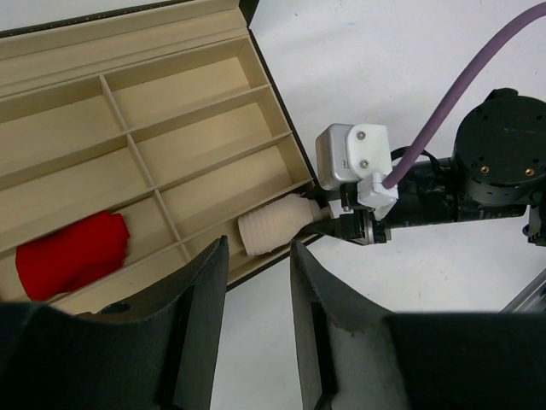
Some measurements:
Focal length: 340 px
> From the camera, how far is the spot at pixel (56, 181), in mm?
Close to 324 millimeters.
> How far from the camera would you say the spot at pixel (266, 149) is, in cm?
About 41.7 centimeters from the camera.
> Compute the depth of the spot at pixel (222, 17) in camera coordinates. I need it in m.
About 0.372 meters.
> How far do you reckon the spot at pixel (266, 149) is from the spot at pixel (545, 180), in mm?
Straight line: 281 millimeters.
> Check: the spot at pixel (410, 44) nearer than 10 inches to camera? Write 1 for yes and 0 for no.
0
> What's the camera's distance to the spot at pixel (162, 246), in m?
Maybe 0.357 meters.
